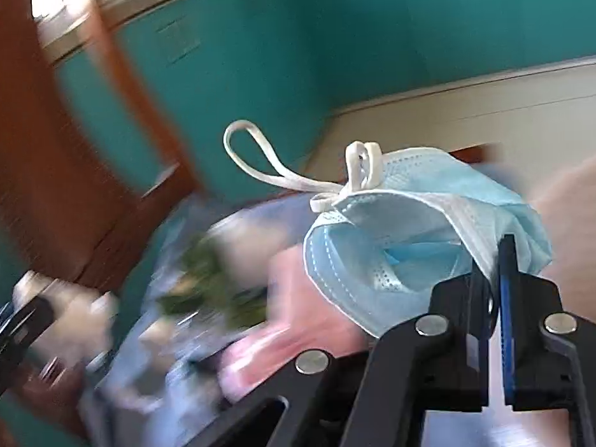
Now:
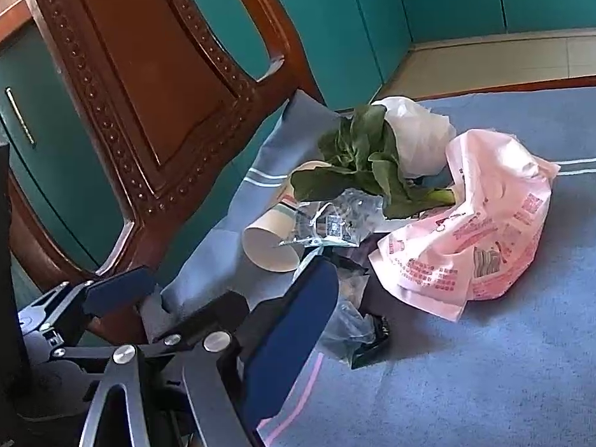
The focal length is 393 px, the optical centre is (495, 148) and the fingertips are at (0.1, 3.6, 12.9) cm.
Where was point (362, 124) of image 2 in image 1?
[201, 248]
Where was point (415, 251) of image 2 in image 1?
[245, 362]
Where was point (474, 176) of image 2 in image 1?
[288, 293]
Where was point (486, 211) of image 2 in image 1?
[297, 326]
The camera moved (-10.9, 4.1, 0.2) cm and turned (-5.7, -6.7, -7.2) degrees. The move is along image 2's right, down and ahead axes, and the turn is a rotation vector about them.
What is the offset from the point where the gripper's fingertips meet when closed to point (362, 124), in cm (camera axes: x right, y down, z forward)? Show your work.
Same point in image 1: (201, 248)
Lens distortion: too large to triangulate
Depth ≈ 25.8 cm
Right of the camera ≈ -9.1 cm
Down from the camera ≈ -1.7 cm
Offset = (right, down, depth) - fingertips = (-9.1, -1.7, 25.8) - (0.1, 3.6, 12.9) = (-9.2, -5.3, 12.9) cm
If I closed now, would that point be between the fingertips? no
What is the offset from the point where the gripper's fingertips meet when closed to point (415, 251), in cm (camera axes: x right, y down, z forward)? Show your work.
Same point in image 1: (245, 362)
Lens distortion: too large to triangulate
Depth ≈ 20.9 cm
Right of the camera ≈ -4.5 cm
Down from the camera ≈ 5.7 cm
Offset = (right, down, depth) - fingertips = (-4.5, 5.7, 20.9) - (0.1, 3.6, 12.9) = (-4.6, 2.1, 8.0) cm
If I closed now, would that point be between the fingertips? no
